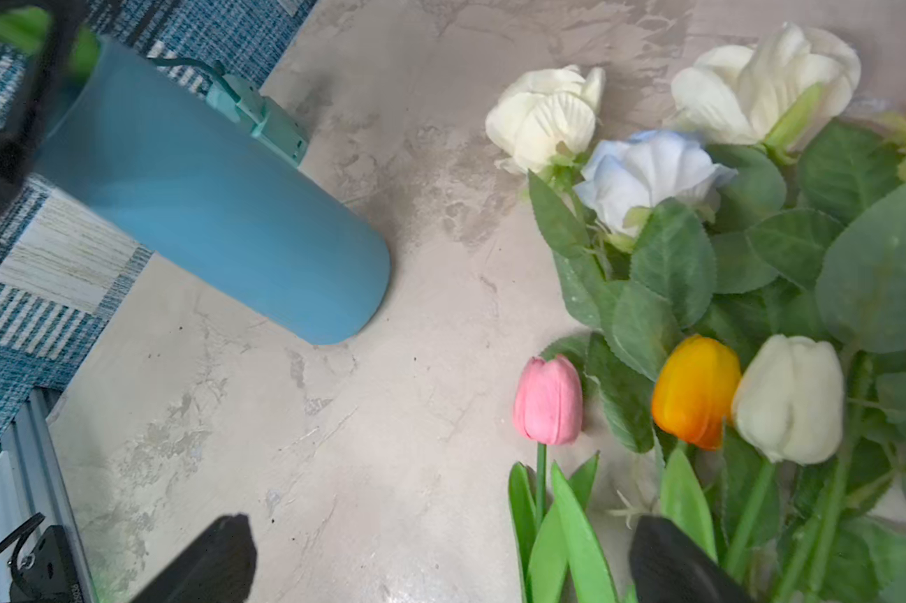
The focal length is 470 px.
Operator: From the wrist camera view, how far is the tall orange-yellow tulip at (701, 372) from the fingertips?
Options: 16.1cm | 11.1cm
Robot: 16.1cm
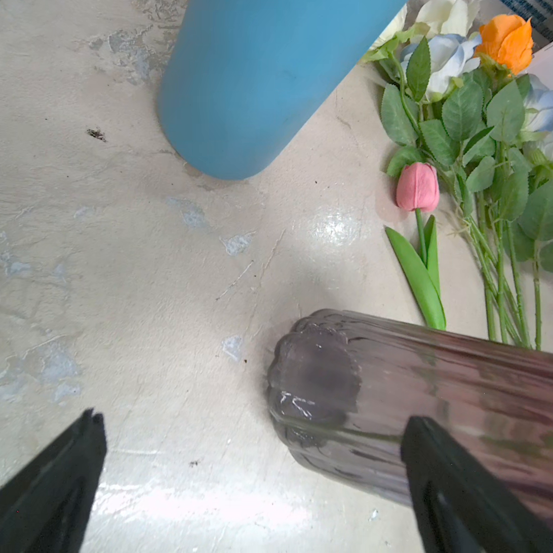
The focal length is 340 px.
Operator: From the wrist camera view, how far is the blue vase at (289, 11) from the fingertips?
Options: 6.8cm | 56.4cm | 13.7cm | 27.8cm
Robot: 13.7cm
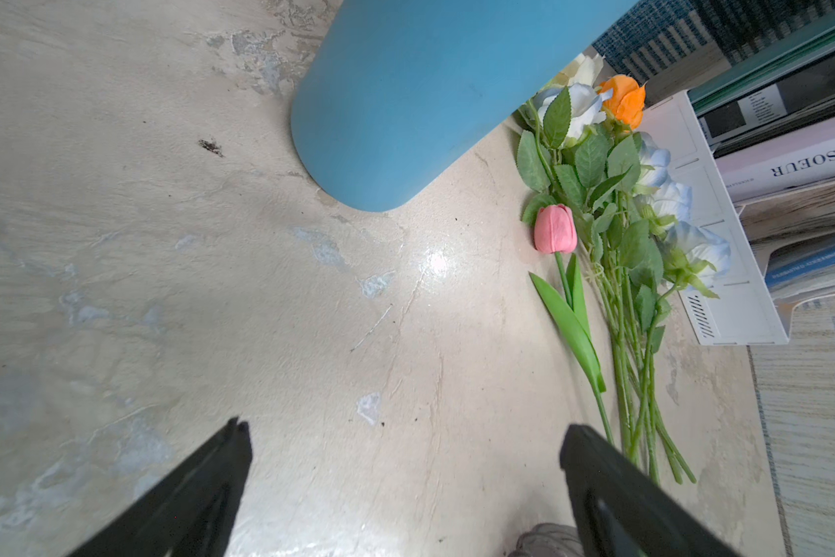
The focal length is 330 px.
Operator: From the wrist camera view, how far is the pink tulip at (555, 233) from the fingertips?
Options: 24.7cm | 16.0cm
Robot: 24.7cm
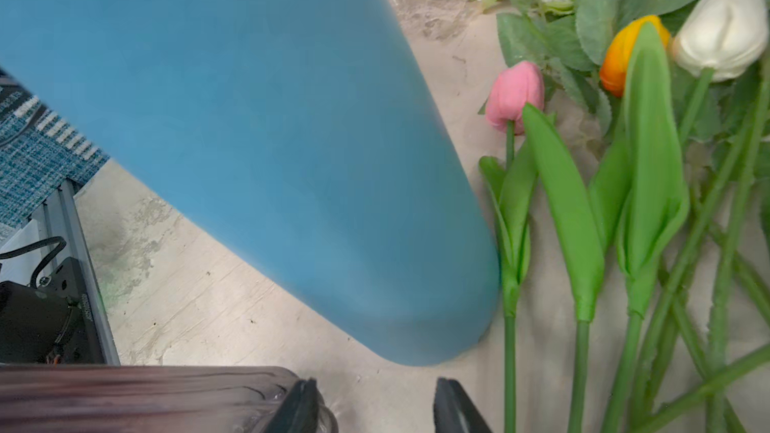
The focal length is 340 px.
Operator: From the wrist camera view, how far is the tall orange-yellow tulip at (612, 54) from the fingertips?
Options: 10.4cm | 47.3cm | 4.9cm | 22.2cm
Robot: 22.2cm
